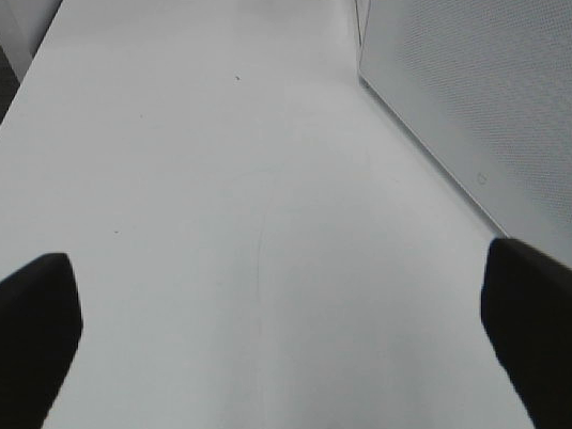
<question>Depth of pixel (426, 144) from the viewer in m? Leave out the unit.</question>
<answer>0.474</answer>
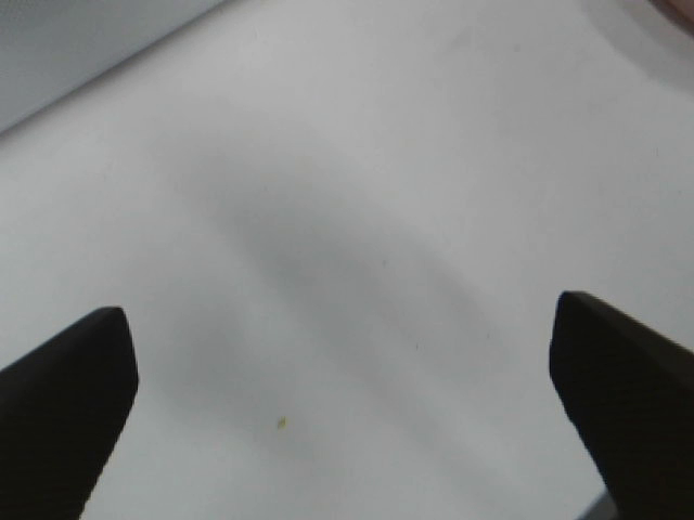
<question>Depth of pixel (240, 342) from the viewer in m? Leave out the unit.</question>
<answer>0.248</answer>
